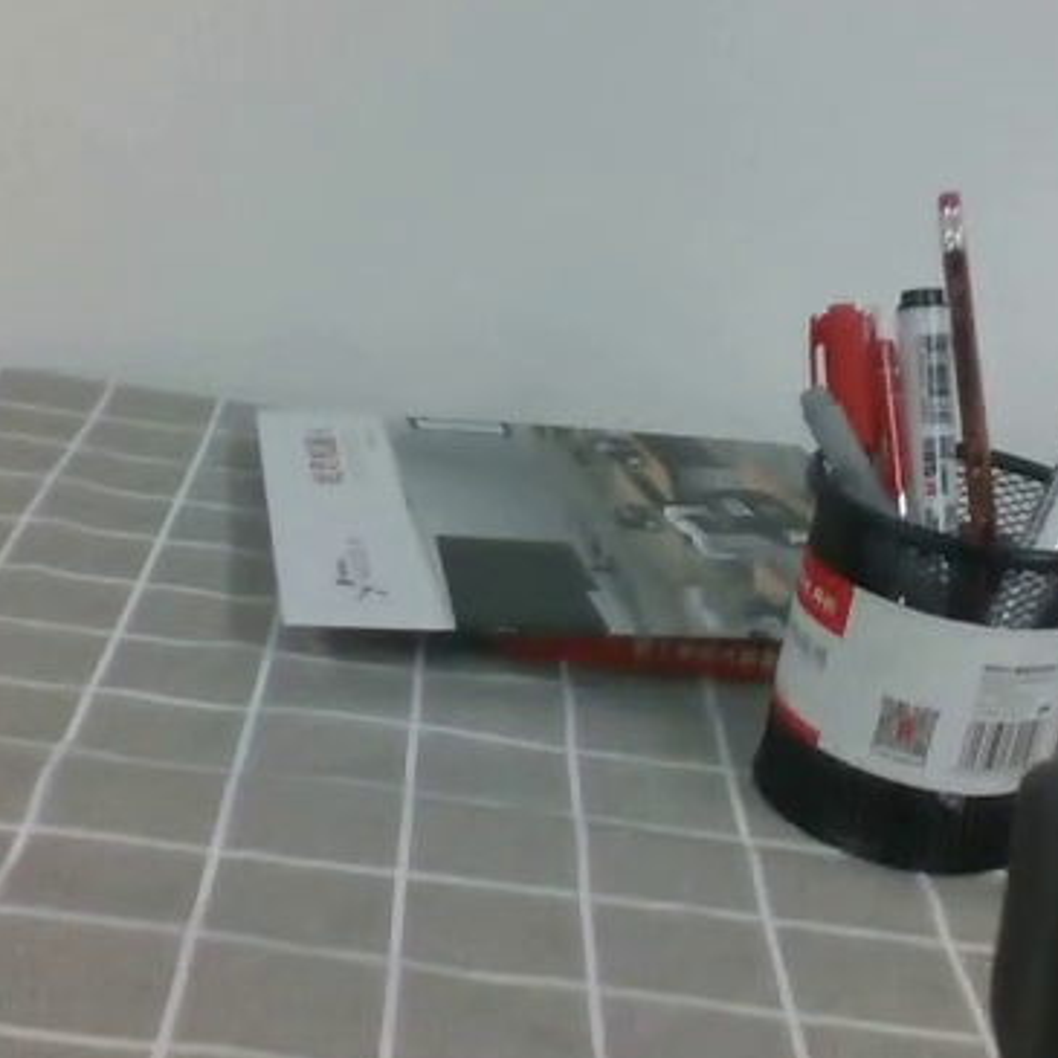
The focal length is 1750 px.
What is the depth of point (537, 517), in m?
0.656
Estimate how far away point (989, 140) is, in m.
0.732
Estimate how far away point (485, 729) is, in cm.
53.7
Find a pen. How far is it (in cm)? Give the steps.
Position in the image: (850, 468)
Edge pixels: (809, 390), (870, 505)
Span in the image = sqrt((870 - 809)^2 + (505 - 390)^2) = 130 px
True span: about 3.6 cm
Depth = focal length * true span / span in the image = 1750 * 3.6 / 130 = 48.5 cm
